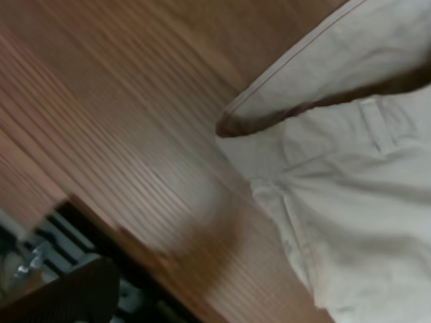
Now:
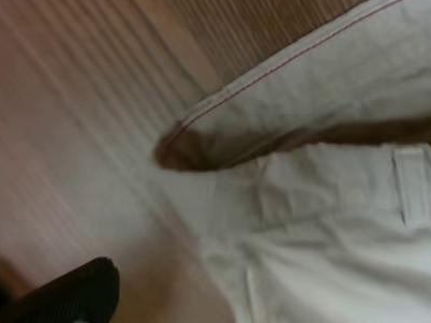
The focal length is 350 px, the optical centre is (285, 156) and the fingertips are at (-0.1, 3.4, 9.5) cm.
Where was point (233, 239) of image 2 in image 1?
[271, 178]
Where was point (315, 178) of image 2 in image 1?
[317, 131]
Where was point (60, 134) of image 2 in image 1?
[150, 135]
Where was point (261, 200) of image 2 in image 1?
[285, 150]
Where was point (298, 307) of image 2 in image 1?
[320, 220]
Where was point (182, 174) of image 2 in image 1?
[235, 138]
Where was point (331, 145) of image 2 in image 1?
[322, 107]
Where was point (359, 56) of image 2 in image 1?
[331, 50]
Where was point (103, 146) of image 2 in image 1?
[178, 138]
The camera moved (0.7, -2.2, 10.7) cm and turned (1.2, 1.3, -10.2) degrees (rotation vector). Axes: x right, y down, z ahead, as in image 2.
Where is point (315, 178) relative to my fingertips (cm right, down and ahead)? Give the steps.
In image 1: (317, 131)
Lens distortion: small
Without the rotation = (317, 131) rotated by (-1.2, -1.3, 10.2) degrees = (312, 144)
Parallax in y = 144 - 178 = -34 px
Pixels from centre = 144 - 156 = -12 px
Depth = (focal length * move down - pixels from centre * move ahead) / parallax = (350 * (-2.2) - (-12) * 10.7) / (-34) = (-770 - (-128.4)) / (-34) = -641.6 / (-34) = 18.9 cm
Right of the camera = (x - centre x) * depth / focal length = (315 - 285) * 18.9 / 350 = 1.6 cm
Down from the camera = (y - centre y) * depth / focal length = (178 - 156) * 18.9 / 350 = 1.2 cm
Offset = (right, down, depth) - fingertips = (1.6, 1.2, 18.9) - (-0.1, 3.4, 9.5) = (1.7, -2.2, 9.4) cm
Between the fingers? no
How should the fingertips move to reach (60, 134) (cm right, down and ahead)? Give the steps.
In image 1: (150, 135)
Lens distortion: small
Without the rotation = (150, 135) rotated by (-1.2, -1.3, 10.2) degrees = (146, 118)
Parallax in x = 146 - 60 = 86 px
Pixels from centre = 146 - 285 = -139 px
Depth = (focal length * move right - pixels from centre * move ahead) / parallax = (350 * 0.7 - (-139) * 10.7) / 86 = (245 - (-1487.3)) / 86 = 1732.3 / 86 = 20.1 cm
Right of the camera = (x - centre x) * depth / focal length = (60 - 285) * 20.1 / 350 = -12.9 cm
Down from the camera = (y - centre y) * depth / focal length = (134 - 156) * 20.1 / 350 = -1.3 cm
Offset = (right, down, depth) - fingertips = (-12.9, -1.3, 20.1) - (-0.1, 3.4, 9.5) = (-12.8, -4.7, 10.6) cm
Between the fingers? no
